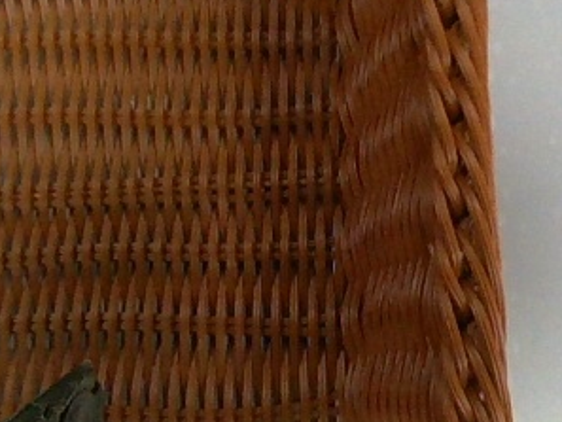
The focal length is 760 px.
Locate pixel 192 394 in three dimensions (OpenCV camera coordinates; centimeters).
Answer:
(-2.4, 5.0, 20.7)

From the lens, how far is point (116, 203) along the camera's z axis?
0.220 m

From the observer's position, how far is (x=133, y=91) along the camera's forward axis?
22.5 cm

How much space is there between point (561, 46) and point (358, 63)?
70 millimetres

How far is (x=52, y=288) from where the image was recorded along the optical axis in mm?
217

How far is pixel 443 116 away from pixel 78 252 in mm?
115

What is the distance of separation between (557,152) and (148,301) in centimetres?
12.9

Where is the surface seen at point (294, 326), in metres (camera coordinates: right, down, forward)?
(0.004, 0.032, 0.208)

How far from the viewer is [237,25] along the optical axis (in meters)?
0.226

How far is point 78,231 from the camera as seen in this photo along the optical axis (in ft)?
0.721

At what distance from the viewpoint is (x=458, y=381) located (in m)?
0.143

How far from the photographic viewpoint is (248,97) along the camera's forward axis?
0.222 m

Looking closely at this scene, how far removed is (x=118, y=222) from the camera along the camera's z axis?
219 mm

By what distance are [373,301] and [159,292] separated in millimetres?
62

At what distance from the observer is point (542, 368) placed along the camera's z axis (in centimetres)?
21.3

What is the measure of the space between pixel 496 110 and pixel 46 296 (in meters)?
0.143

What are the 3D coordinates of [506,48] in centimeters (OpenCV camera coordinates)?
(7.0, -5.1, 23.1)

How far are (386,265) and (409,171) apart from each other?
0.086ft
